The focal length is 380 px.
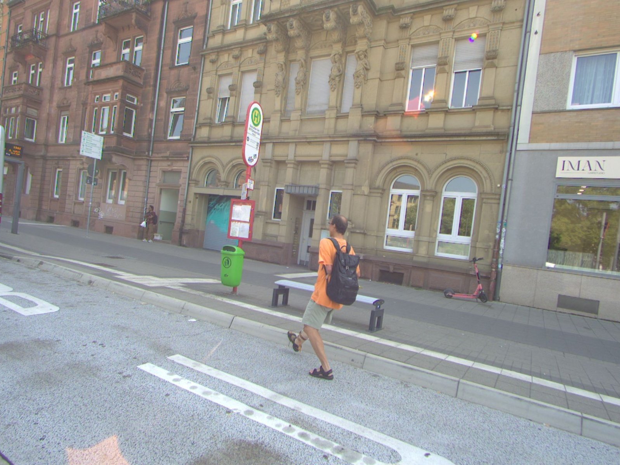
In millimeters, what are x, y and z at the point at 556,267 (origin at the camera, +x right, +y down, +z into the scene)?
(6830, 956, 10782)

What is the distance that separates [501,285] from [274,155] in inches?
367

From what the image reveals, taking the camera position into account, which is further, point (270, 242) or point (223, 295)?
point (270, 242)

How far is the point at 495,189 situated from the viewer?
460 inches

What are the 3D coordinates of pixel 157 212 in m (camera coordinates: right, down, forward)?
(-7.88, -0.96, 19.51)

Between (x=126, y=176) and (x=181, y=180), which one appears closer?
(x=181, y=180)

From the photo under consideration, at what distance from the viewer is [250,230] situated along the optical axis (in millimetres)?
7163

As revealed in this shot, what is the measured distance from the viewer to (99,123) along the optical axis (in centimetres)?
2037

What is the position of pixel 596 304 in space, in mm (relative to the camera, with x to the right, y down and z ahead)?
(7563, 1846, 10284)

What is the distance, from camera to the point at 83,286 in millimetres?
6983

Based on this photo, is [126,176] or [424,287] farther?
[126,176]

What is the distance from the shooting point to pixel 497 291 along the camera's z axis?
11380 mm

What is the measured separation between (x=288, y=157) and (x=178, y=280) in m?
8.21

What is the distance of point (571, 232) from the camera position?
15.4 metres

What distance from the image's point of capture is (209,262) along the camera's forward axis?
13099 millimetres

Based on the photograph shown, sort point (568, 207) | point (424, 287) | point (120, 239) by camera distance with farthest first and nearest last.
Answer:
point (120, 239)
point (568, 207)
point (424, 287)

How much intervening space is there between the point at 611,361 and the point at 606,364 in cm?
27

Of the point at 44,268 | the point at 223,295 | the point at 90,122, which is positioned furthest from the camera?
the point at 90,122

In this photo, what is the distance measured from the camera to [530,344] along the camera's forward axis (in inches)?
253

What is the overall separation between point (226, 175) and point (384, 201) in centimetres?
746

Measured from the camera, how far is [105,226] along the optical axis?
21.1 meters

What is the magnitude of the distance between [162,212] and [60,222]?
915 centimetres

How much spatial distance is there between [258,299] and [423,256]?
7189 mm
